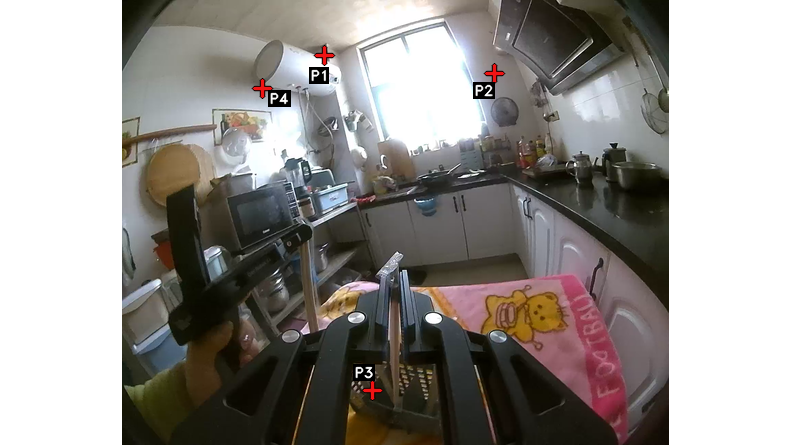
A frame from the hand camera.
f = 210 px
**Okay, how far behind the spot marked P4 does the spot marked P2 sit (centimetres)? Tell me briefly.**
29 centimeters farther.

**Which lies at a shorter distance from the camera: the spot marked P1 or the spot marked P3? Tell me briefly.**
Going with the spot marked P3.

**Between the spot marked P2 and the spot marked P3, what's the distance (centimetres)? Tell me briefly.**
Around 246 centimeters.

